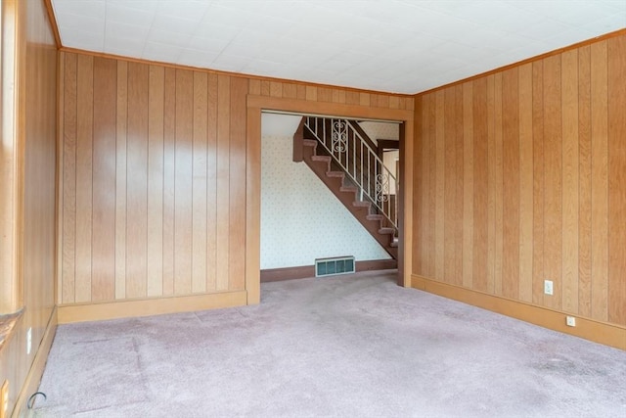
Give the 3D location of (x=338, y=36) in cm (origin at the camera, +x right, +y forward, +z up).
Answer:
(21, 325, 137)

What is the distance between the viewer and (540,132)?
3668mm

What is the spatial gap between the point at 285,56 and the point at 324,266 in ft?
10.8

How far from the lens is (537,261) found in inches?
146

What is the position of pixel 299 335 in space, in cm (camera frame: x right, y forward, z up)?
(-11, 336, -104)

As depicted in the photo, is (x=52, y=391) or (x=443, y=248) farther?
(x=443, y=248)

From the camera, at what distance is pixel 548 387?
2441mm

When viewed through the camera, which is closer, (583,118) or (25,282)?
(25,282)

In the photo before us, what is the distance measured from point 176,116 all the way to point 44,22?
4.80ft

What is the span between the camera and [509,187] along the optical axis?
156 inches

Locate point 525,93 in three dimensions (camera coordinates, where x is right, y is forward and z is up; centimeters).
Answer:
(198, 379, 107)

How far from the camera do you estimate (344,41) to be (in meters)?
3.36

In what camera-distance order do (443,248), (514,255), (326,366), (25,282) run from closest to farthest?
(25,282) → (326,366) → (514,255) → (443,248)

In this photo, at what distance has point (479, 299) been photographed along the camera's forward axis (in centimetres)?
427

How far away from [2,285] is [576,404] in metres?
2.88

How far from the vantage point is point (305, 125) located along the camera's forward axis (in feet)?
20.0

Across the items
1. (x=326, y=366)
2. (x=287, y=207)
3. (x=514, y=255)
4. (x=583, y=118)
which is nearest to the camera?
(x=326, y=366)

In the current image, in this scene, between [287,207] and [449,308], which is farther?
[287,207]

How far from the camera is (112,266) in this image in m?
3.79

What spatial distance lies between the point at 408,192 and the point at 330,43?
95.6 inches

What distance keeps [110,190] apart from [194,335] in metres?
1.57

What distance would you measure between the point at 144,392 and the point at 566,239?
3.40 metres

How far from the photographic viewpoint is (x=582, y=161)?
3338 millimetres
